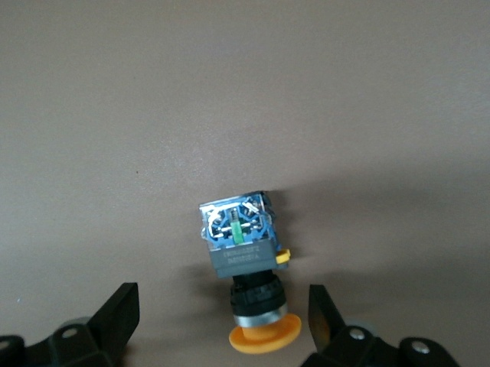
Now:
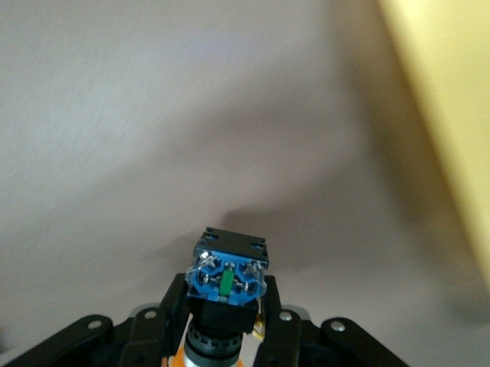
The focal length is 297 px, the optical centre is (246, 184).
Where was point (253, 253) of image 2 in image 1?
moved
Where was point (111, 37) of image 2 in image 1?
[355, 209]
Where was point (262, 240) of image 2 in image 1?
moved
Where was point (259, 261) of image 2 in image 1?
moved
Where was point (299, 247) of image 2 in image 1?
out of view
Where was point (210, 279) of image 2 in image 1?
moved
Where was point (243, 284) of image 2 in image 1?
moved
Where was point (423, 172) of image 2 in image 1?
out of view
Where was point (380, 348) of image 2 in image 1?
on the gripper
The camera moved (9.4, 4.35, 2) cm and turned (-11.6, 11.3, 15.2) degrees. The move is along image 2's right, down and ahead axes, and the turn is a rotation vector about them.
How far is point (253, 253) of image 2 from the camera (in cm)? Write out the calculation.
Match in image 1: it moved, so can't triangulate
Depth by eye: about 13.5 cm
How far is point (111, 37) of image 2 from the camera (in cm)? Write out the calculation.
Match in image 1: (355, 209)
Lens distortion: small
Without the rotation = (355, 209) rotated by (11.6, -11.3, -15.2) degrees = (288, 129)
Shift in x = 288 - 111 = 177 px
Pixels from centre = 288 - 246 = 42 px
Depth = (focal length * move right - pixels from centre * move ahead) / shift = (297 * 9.4 - 42 * 2) / 177 = (2791.8 - 84) / 177 = 2707.8 / 177 = 15.3 cm
